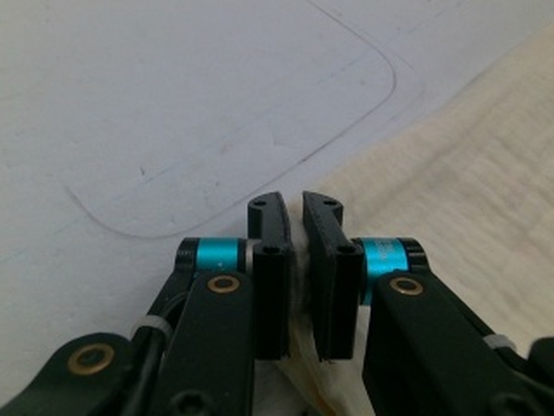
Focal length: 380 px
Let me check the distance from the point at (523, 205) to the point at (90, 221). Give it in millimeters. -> 146
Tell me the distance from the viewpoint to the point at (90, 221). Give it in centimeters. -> 11.0
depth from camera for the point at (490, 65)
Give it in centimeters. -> 18.2
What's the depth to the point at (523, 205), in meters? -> 0.138
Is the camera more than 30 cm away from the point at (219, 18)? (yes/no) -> No.
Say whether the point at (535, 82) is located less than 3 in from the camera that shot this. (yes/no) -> No.
